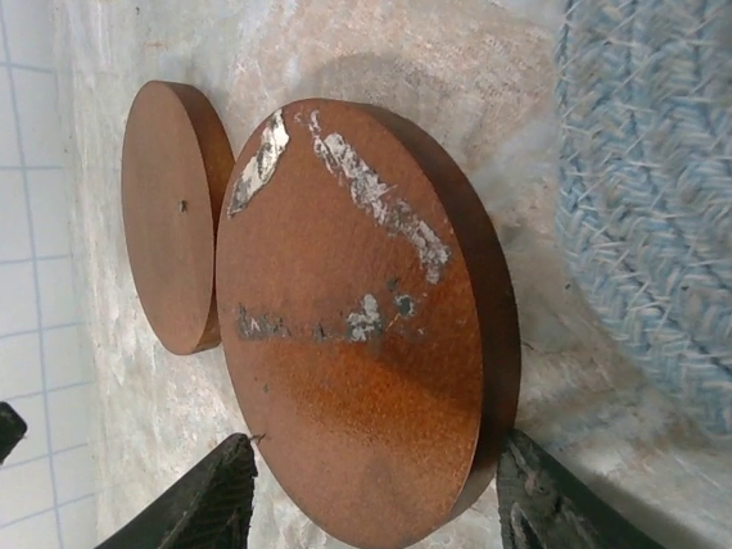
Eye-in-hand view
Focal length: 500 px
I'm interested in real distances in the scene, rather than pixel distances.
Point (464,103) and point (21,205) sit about 0.488 metres from each other.
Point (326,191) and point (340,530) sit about 0.084 metres from each other.
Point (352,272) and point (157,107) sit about 0.130 metres from each other.
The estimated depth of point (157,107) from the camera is 0.191 metres.
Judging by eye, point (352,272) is 0.108 metres from the camera.
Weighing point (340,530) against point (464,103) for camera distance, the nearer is point (464,103).
